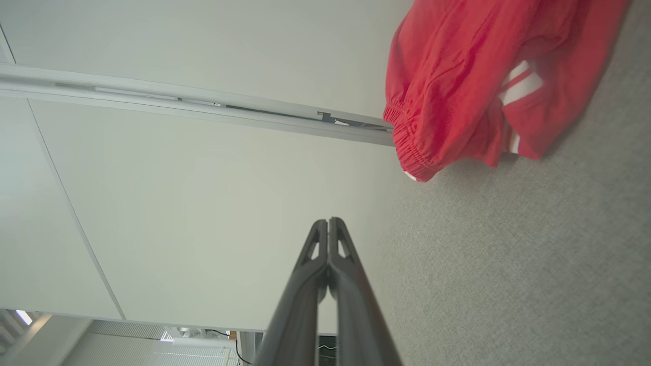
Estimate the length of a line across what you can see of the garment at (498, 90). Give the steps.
Physical span ≈ 15.5 cm
Edges: (385, 90), (594, 90)
Span in pixels = 594 − 385 = 209 px
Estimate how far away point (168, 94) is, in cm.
62.3
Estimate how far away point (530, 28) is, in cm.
12.7
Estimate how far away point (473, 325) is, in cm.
18.9
